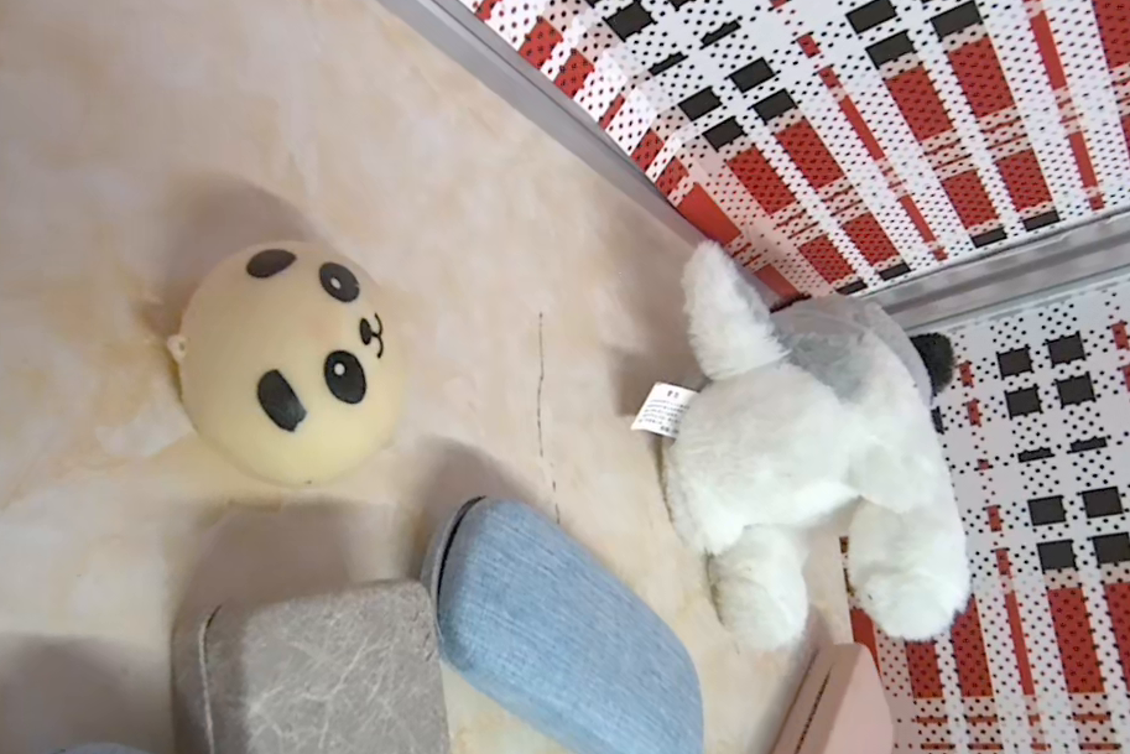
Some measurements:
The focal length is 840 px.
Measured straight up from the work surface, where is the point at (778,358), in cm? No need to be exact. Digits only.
8
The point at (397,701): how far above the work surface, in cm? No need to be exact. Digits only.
3
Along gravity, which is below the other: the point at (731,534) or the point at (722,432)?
point at (731,534)
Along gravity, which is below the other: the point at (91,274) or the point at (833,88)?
point at (91,274)
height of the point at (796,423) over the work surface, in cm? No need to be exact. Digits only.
8
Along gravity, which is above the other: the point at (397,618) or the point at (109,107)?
point at (397,618)
